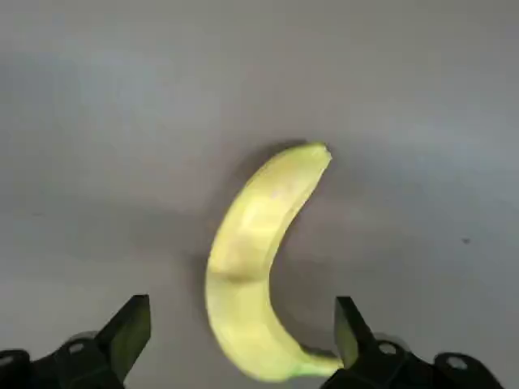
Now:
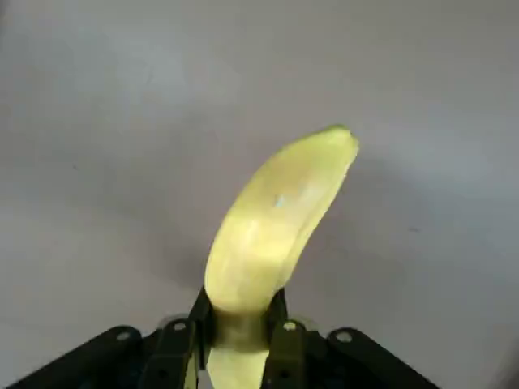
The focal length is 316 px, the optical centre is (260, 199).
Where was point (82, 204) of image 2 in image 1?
[61, 263]
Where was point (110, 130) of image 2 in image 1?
[84, 164]
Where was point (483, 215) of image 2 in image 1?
out of view
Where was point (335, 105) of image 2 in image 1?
[372, 94]
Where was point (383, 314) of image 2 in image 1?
[460, 350]
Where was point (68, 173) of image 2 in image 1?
[37, 226]
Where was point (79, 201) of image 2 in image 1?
[57, 259]
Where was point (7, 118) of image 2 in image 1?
out of view
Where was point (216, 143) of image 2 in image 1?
[222, 163]
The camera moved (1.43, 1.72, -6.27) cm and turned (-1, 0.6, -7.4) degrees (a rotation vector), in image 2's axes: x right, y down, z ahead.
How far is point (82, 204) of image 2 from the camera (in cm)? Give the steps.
Same point in image 1: (61, 263)
Lens distortion: small
Corrected for the turn = (61, 263) rotated by (1, -0.6, 7.4) degrees = (51, 231)
Parallax in x = 51 − 82 = -31 px
Pixels from centre = 51 − 260 = -209 px
Depth = (focal length × move right − pixels from centre × move ahead) / parallax = (316 × 1.43 − (-209) × (-6.27)) / (-31) = (451.88 − 1310.43) / (-31) = -858.55 / (-31) = 27.7 cm
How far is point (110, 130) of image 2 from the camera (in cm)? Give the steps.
Same point in image 1: (84, 164)
Lens distortion: small
Corrected for the turn = (84, 164) rotated by (1, -0.6, 7.4) degrees = (86, 135)
Parallax in x = 86 − 110 = -24 px
Pixels from centre = 86 − 260 = -174 px
Depth = (focal length × move right − pixels from centre × move ahead) / parallax = (316 × 1.43 − (-174) × (-6.27)) / (-24) = (451.88 − 1090.98) / (-24) = -639.1 / (-24) = 26.6 cm
